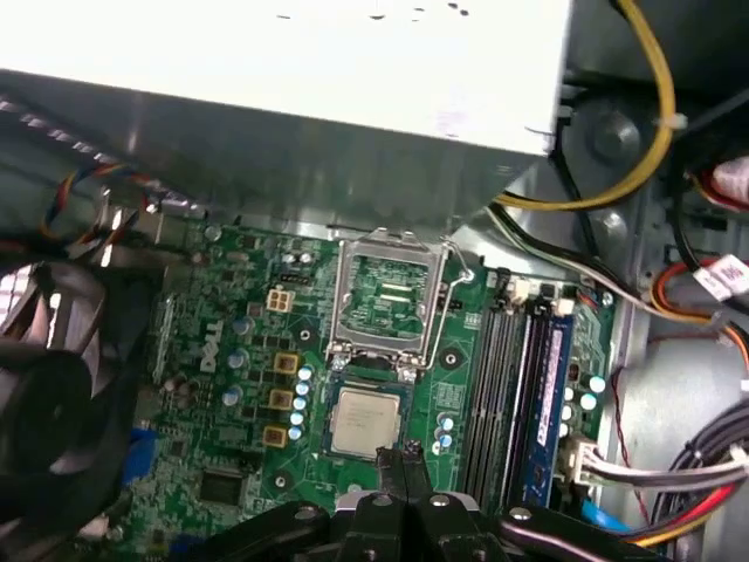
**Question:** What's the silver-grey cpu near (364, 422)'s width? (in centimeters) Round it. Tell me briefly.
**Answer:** The real-world width of the silver-grey cpu near (364, 422) is close to 3 cm.

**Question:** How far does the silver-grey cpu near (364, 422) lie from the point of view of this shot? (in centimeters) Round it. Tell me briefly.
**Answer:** The silver-grey cpu near (364, 422) is at a depth of 23 cm.

